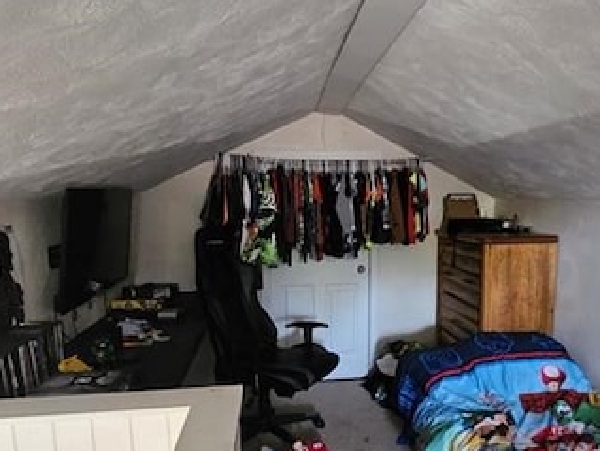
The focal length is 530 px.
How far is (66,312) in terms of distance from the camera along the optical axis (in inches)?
106

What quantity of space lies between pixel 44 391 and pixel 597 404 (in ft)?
8.34

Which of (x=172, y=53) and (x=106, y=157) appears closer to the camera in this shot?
(x=172, y=53)

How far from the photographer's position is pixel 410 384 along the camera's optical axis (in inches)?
120

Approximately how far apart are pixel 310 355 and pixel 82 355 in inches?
51.5

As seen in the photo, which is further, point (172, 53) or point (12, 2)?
point (172, 53)

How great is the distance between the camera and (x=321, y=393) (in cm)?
388

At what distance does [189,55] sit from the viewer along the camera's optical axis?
148cm

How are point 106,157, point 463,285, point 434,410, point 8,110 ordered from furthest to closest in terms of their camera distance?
point 463,285 → point 434,410 → point 106,157 → point 8,110

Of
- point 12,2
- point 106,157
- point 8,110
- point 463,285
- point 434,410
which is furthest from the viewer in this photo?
point 463,285

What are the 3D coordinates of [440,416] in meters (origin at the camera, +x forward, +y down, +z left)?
(2.54, 0.96, -0.71)

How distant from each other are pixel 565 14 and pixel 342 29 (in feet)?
2.60

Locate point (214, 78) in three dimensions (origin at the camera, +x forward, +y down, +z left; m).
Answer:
(1.81, -0.46, 0.27)

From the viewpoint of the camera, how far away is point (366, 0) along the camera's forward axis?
1.62 m

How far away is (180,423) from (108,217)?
1.54 metres

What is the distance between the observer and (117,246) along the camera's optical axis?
9.88 feet

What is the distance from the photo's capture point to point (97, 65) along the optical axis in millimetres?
1248

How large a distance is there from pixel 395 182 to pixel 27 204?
8.00ft

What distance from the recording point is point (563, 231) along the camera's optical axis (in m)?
3.20

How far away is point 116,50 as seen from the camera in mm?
1221

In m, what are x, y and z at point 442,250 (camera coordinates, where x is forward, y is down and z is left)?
(4.08, 0.21, -1.12)

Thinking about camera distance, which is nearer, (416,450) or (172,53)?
(172,53)

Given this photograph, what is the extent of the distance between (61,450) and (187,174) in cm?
274
